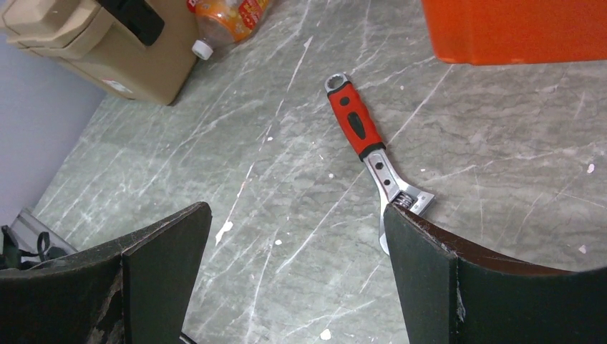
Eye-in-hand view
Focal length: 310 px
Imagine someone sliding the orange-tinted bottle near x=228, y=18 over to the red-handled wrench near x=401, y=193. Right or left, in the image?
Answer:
right
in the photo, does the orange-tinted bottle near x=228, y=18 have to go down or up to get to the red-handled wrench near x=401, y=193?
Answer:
down
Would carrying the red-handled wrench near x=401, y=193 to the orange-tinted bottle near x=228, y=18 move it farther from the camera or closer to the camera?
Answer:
farther
